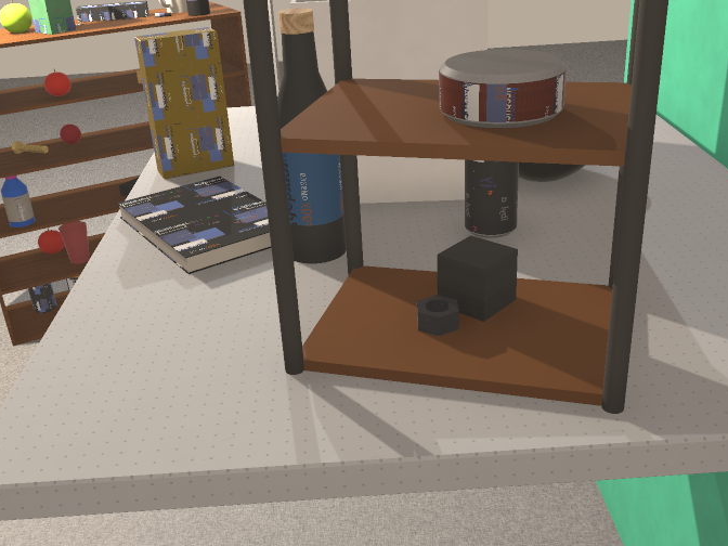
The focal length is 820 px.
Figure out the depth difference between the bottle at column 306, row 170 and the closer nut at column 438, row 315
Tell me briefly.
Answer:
About 11.3 cm.
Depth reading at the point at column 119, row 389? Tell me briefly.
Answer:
Estimated at 61.5 cm.
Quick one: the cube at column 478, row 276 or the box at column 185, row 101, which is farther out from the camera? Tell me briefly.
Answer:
The box sits farther back.
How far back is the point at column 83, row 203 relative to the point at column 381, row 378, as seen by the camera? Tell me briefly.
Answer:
It's 171.8 cm farther away.
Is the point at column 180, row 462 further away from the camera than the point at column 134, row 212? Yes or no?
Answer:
No
